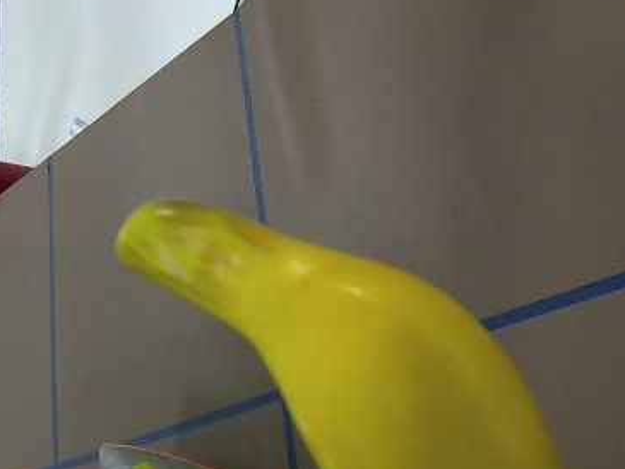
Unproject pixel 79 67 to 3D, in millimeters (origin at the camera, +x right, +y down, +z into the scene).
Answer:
(-374, -272, 1318)

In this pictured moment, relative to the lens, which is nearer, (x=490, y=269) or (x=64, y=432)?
(x=490, y=269)

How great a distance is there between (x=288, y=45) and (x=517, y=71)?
272 mm

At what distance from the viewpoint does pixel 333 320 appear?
140 millimetres

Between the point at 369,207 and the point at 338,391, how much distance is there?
1.728ft

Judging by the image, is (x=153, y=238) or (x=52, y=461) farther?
(x=52, y=461)

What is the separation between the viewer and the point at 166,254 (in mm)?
173

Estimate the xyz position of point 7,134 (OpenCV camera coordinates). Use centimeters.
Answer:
(-54.3, -18.2, 148.5)

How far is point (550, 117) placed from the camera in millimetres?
540

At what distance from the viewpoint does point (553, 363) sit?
51.8 centimetres

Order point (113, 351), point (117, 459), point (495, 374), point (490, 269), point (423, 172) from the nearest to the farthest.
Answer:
point (495, 374) → point (490, 269) → point (423, 172) → point (117, 459) → point (113, 351)

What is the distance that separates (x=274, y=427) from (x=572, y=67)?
399 millimetres

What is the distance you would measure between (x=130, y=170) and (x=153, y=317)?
0.184 metres

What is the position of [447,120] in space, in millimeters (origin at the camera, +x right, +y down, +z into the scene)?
(106, -89, 608)

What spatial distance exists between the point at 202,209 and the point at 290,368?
4.7cm

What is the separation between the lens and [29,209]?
1.123 m

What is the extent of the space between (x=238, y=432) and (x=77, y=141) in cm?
48.9

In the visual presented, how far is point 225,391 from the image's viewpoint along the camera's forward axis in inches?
30.26

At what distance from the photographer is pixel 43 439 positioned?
1.011m

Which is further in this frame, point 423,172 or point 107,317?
point 107,317

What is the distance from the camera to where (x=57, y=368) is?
1.008 metres

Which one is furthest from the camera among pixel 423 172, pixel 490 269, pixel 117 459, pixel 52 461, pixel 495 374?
pixel 52 461

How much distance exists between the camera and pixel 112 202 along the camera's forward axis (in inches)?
38.07
